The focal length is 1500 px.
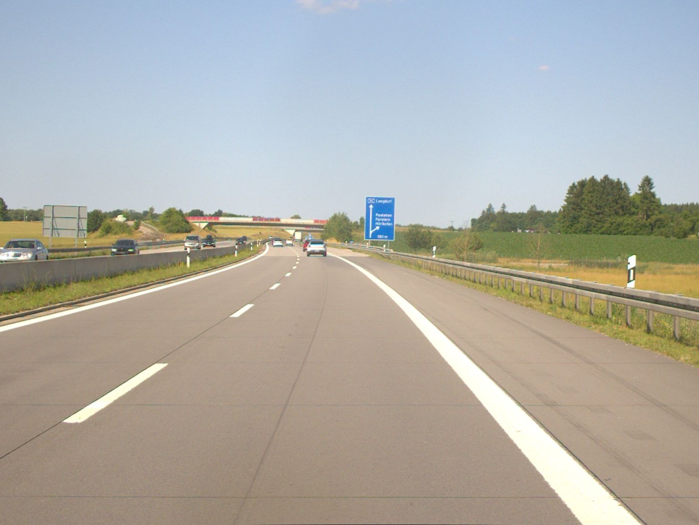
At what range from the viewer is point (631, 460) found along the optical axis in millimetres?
10393

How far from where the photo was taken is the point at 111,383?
52.1 ft

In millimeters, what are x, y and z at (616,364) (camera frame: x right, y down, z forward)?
(3310, 1255, 18514)

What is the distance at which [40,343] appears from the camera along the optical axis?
71.2ft

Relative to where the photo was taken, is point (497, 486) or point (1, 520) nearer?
point (1, 520)

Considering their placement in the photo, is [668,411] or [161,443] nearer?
[161,443]

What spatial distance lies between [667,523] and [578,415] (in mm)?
5044

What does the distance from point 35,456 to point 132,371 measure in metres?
6.77

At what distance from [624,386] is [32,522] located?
29.3 feet

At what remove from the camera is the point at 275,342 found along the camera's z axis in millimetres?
22102

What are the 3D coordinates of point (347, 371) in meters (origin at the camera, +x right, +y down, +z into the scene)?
(-0.03, 1.26, 17.43)

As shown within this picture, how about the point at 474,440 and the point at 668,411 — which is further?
the point at 668,411

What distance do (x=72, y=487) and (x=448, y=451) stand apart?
290 centimetres

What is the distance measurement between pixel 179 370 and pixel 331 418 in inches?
193

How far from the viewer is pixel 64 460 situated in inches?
409

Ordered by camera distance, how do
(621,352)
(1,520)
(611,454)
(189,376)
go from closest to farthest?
(1,520) → (611,454) → (189,376) → (621,352)

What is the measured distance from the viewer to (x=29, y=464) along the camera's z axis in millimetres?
10127

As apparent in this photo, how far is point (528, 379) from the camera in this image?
54.6ft

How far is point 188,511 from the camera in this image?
27.6 feet

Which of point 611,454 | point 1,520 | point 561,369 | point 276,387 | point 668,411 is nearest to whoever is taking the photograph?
point 1,520

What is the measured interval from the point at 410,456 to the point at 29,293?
26.1 m

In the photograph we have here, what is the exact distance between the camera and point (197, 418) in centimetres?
1295

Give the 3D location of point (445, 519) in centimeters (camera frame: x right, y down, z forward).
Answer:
(53, 141, 827)
